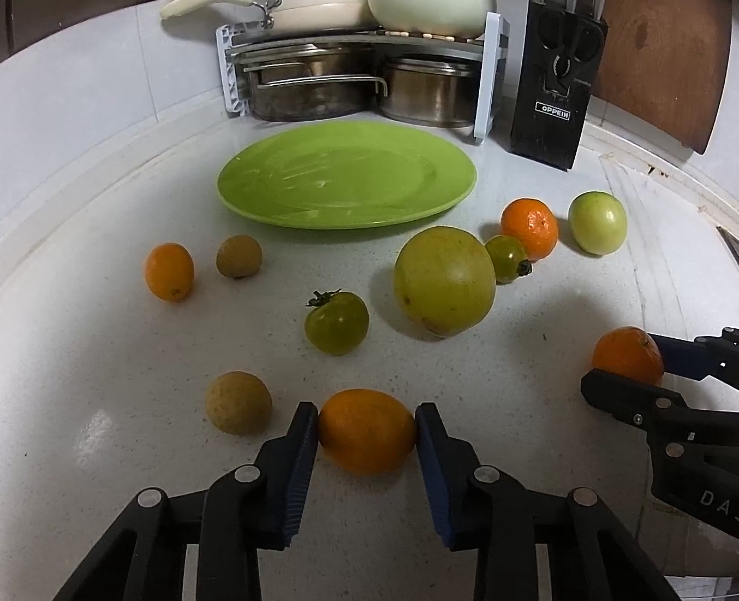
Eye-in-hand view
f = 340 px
The point at (x=442, y=328) appears at a camera distance of 5.7 in.
The depth of the point at (x=388, y=303) is 7.1 in.
Of the two, the point at (x=597, y=119) and the point at (x=595, y=419), the farther is the point at (x=597, y=119).
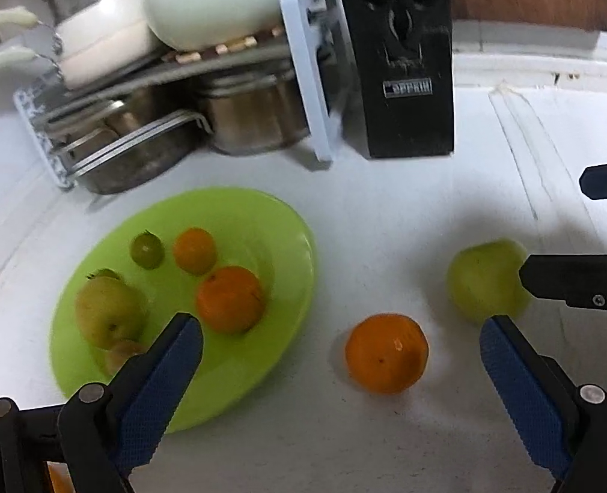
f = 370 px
The point at (x=606, y=303) appears at a camera distance of 3.4 in.
The depth of the point at (x=266, y=183) is 13.8 in.
Of the two, the point at (x=121, y=120) and the point at (x=175, y=380), the farther is the point at (x=121, y=120).
